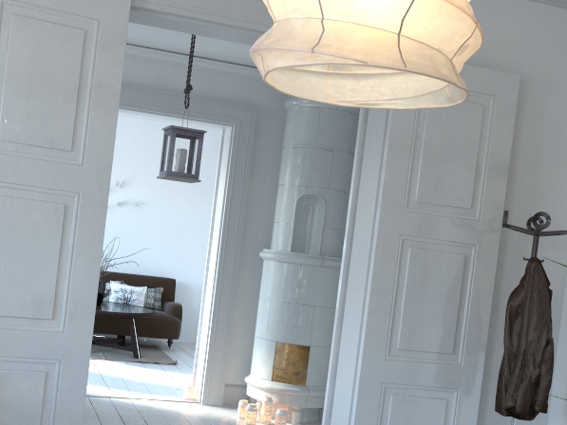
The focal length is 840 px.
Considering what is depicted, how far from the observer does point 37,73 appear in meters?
3.49

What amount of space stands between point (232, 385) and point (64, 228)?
3.75 metres

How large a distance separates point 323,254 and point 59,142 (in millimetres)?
3417

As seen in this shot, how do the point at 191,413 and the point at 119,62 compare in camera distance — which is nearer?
the point at 119,62

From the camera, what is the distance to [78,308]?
11.7 feet

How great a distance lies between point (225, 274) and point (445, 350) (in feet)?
10.1

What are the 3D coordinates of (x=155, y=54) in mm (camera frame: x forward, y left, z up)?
(6732, 1017, 1247)

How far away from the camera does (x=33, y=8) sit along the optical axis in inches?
137

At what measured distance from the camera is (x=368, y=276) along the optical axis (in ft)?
13.4

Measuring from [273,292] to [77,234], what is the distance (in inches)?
127

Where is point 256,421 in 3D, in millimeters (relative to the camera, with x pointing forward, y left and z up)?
(6447, 206, -1626)

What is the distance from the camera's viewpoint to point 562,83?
4.44 metres

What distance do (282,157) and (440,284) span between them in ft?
9.77

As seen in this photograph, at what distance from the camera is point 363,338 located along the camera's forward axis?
4.00m

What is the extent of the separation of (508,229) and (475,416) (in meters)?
0.97

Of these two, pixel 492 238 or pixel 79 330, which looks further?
pixel 492 238

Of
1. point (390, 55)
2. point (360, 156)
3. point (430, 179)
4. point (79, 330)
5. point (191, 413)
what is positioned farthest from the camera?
point (191, 413)

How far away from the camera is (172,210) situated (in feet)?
35.7

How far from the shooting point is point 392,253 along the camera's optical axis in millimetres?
4040

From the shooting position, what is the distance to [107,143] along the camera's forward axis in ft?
11.9

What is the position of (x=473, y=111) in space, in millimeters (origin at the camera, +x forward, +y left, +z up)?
(4176, -923, 489)

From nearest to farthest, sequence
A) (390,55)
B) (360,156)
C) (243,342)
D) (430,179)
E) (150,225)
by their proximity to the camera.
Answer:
(390,55) → (430,179) → (360,156) → (243,342) → (150,225)

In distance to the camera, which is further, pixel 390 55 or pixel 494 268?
pixel 494 268
